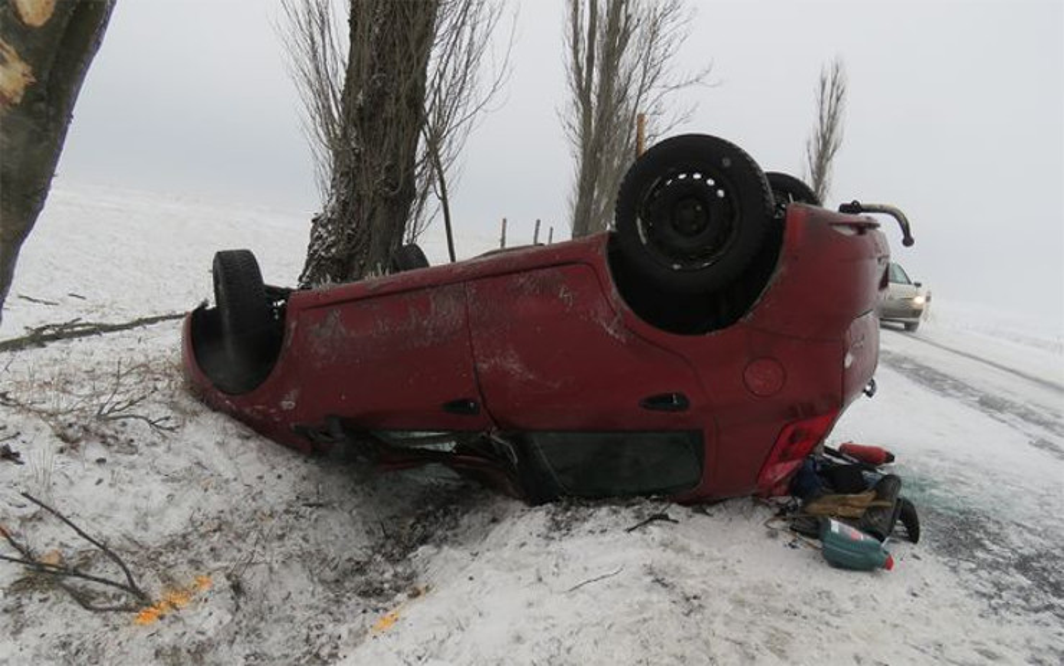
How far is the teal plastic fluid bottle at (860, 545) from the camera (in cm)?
252.3
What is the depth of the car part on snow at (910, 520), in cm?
289.6
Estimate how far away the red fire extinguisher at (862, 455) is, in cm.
367.8
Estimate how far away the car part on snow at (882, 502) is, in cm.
285.2
